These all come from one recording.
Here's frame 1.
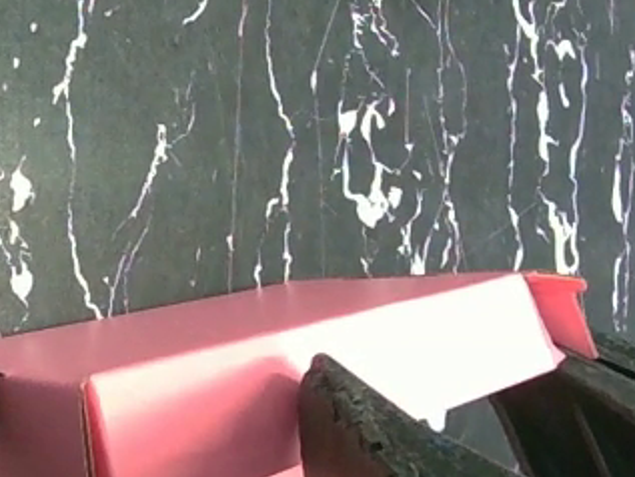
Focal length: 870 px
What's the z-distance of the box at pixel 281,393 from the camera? 5.8 inches
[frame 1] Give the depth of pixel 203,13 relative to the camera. 9.7 inches
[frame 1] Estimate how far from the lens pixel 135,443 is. 4.9 inches
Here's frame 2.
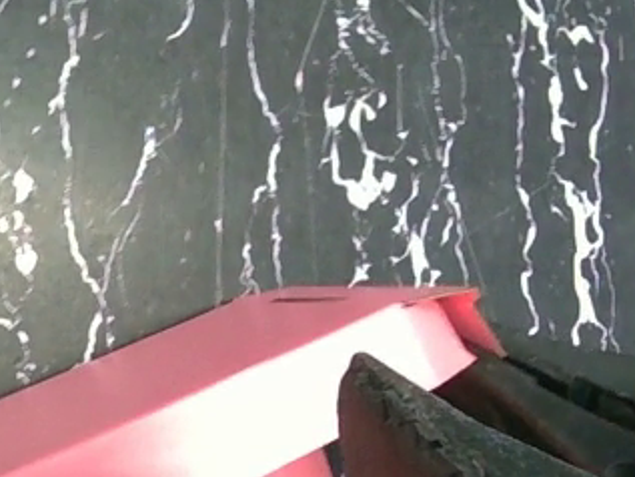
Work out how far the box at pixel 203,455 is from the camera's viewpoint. 7.2 inches
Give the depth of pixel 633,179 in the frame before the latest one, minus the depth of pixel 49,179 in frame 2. 7.8 inches
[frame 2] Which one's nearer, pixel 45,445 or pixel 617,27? pixel 45,445
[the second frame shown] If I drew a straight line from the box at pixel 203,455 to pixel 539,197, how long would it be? 9.9 inches
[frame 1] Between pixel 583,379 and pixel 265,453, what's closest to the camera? pixel 265,453
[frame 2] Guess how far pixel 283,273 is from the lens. 12.0 inches
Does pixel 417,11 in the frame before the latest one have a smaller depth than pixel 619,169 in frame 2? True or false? true
